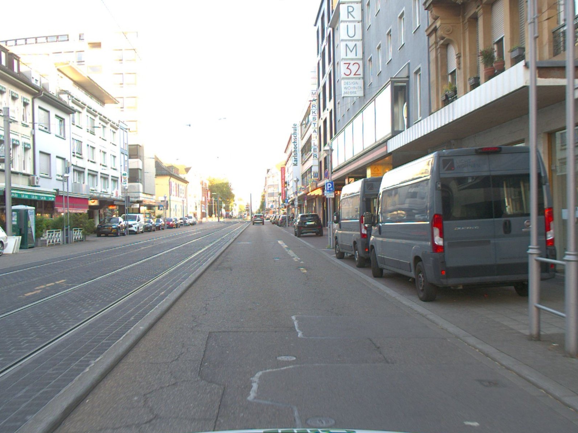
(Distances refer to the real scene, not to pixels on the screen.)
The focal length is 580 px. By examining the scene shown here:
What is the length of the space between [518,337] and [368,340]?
71.6 inches

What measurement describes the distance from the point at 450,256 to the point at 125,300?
18.0 ft

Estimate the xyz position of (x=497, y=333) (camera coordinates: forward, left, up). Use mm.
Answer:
(7402, -2628, -1406)

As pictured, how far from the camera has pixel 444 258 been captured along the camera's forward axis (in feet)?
30.8

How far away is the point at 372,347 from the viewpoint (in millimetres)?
6880

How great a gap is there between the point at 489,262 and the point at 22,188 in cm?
3356

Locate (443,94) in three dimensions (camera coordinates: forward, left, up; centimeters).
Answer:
(2118, -557, 422)

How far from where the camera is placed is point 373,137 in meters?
30.4

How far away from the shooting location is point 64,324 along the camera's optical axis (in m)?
7.84

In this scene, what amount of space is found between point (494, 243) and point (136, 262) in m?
12.1

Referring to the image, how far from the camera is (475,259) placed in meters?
9.43

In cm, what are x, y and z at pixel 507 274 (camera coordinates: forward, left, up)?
(947, -352, -89)

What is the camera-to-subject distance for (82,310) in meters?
9.03

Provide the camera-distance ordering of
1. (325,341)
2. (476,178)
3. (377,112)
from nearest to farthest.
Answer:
(325,341), (476,178), (377,112)

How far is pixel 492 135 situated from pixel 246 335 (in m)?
11.7

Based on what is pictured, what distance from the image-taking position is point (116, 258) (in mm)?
20717

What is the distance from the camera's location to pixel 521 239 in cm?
942

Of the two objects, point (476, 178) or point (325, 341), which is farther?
point (476, 178)

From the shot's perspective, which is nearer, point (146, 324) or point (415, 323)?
point (146, 324)

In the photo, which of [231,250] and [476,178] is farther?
[231,250]

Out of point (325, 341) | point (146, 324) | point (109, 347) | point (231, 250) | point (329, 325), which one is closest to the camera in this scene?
point (109, 347)

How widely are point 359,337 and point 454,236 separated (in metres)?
2.95

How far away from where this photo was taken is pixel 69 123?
50405mm
